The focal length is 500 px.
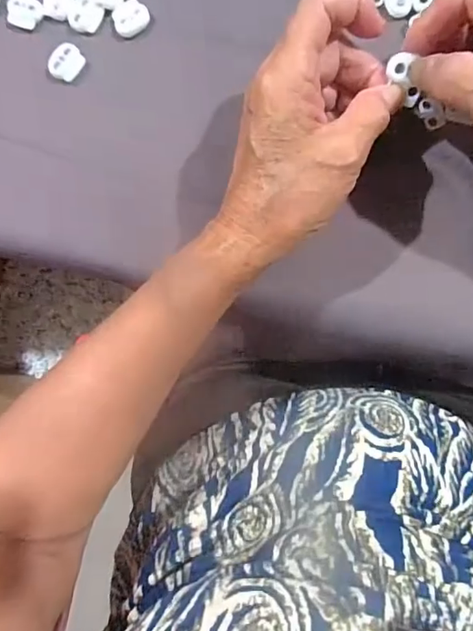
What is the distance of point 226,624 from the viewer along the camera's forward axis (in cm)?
20.0

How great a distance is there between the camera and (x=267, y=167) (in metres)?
0.23

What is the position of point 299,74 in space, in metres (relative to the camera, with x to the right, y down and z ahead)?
(0.029, -0.110, 0.225)

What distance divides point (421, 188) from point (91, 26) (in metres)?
0.23

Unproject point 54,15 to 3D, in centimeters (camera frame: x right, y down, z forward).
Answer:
(-11.2, -18.7, 31.9)

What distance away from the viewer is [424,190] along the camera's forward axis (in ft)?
0.93

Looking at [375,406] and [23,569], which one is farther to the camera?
[375,406]

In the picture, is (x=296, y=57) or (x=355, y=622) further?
(x=296, y=57)

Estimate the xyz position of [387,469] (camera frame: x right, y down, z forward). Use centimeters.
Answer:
(8.5, 8.6, 27.5)

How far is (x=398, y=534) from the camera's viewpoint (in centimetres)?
25.1

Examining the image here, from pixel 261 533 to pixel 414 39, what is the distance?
0.27 m

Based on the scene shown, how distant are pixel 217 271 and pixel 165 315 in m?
0.04

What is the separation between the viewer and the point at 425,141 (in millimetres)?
283

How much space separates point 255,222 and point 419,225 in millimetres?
108

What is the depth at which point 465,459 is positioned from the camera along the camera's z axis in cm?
28.6

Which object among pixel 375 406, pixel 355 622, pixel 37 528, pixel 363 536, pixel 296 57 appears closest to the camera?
pixel 355 622

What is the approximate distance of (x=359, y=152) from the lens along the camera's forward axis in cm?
23.2

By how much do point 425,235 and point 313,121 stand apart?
0.324ft

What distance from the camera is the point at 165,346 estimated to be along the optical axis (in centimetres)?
26.2

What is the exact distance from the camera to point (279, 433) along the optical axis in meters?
0.32

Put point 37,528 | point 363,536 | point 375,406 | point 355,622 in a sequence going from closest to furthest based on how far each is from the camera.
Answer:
point 355,622
point 363,536
point 37,528
point 375,406

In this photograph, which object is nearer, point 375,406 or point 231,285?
point 231,285

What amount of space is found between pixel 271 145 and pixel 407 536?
0.21 m
